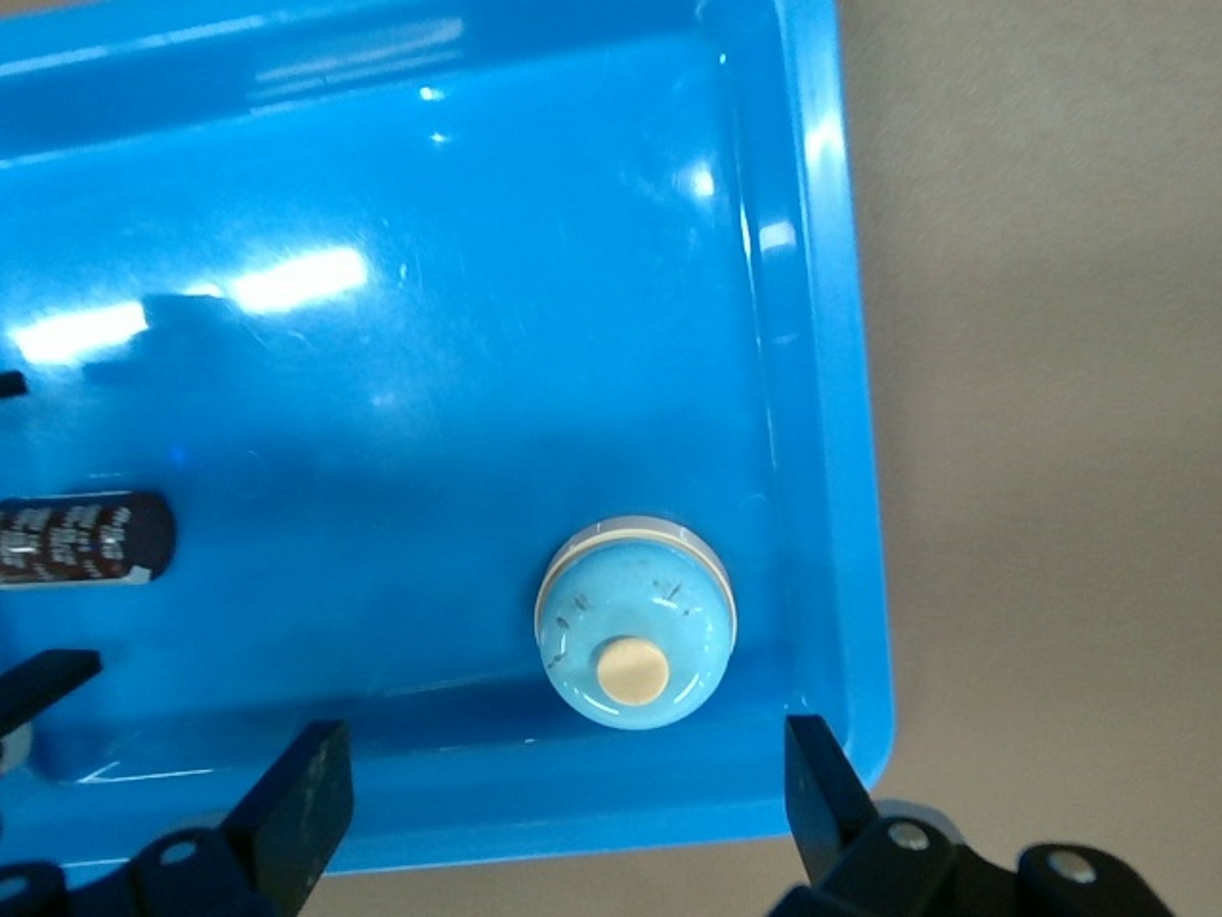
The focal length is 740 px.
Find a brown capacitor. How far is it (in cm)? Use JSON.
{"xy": [86, 537], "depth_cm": 21.7}
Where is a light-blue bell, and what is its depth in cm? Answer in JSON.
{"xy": [634, 621], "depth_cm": 20.8}
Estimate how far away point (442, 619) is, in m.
0.250
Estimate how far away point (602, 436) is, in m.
0.233
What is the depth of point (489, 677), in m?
0.254
